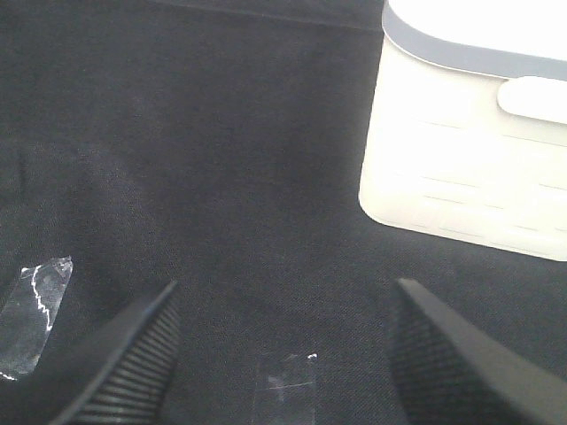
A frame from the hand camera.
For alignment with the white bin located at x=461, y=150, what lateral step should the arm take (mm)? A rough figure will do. right 139
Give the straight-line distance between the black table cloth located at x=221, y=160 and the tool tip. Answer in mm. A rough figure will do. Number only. 371
